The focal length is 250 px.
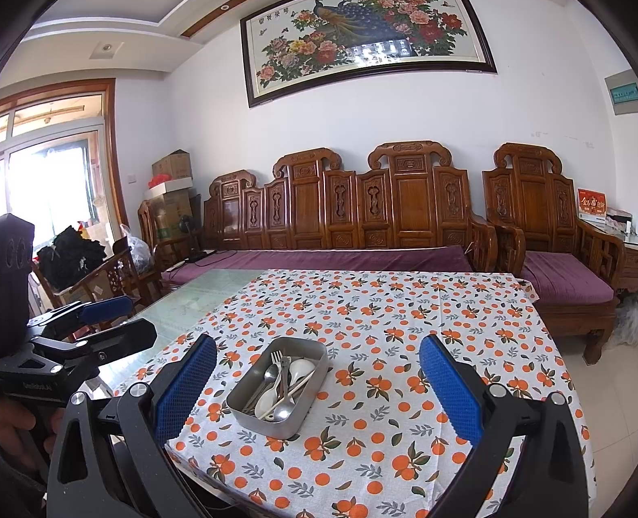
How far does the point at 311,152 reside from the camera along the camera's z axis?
1.596 meters

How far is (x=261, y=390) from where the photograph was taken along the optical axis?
42.9 centimetres

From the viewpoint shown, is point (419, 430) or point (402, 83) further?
point (402, 83)

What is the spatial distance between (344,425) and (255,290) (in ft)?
2.101

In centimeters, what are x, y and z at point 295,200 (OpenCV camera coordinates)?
(-16.6, -41.4, 172.4)

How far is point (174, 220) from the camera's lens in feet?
6.278

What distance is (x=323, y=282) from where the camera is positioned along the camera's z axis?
878 mm

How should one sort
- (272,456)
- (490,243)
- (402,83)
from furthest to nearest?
1. (402,83)
2. (490,243)
3. (272,456)

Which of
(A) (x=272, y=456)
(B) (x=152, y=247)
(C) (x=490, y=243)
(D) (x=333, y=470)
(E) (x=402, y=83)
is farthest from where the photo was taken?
(B) (x=152, y=247)

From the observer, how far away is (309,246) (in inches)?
67.39

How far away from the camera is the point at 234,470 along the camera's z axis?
259mm

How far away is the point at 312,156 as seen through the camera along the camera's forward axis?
1.601 metres

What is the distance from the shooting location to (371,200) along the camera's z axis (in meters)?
1.507

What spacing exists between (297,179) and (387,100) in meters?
0.833

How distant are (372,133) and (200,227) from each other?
170.6 cm

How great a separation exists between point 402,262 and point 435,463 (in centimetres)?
108.1

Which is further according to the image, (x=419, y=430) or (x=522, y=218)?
(x=522, y=218)

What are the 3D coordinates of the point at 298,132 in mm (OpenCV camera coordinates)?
(-149, -911, 1631)

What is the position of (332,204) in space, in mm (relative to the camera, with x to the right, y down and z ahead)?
(89, -357, 1614)

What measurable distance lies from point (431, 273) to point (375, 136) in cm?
104.7

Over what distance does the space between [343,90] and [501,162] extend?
1.114m

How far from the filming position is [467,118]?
3.800 ft

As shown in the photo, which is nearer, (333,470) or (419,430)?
(333,470)
